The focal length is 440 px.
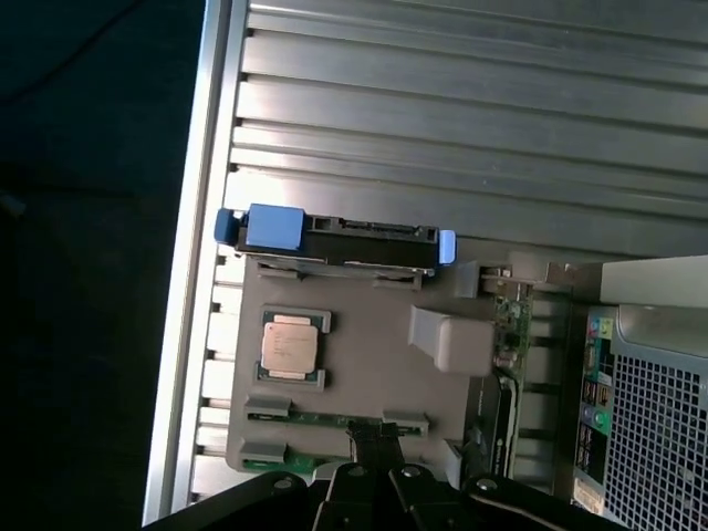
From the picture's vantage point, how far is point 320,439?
0.36 meters

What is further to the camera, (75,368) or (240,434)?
(75,368)

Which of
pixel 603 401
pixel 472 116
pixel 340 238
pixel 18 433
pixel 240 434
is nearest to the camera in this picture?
pixel 340 238

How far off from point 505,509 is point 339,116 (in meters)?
0.34

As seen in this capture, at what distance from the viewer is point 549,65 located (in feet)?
1.27

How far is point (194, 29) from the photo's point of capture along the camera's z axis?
1.25 metres

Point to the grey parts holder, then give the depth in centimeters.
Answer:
(365,333), 36.1 centimeters

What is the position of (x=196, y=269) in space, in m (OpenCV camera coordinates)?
(-0.134, -0.001, 0.373)

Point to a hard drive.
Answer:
(337, 236)

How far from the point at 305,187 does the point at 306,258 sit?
0.17 m

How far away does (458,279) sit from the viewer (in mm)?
360

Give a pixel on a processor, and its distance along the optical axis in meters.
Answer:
(294,344), 0.346 meters

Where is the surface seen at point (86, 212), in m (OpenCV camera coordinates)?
(-0.746, -0.162, 1.209)

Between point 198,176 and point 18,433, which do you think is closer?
point 198,176

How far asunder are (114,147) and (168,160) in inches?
6.33

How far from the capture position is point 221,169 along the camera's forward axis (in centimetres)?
37.2

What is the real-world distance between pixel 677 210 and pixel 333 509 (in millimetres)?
430

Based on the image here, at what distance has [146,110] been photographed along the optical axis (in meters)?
1.23

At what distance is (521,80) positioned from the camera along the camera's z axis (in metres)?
0.39

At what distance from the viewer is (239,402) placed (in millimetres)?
358
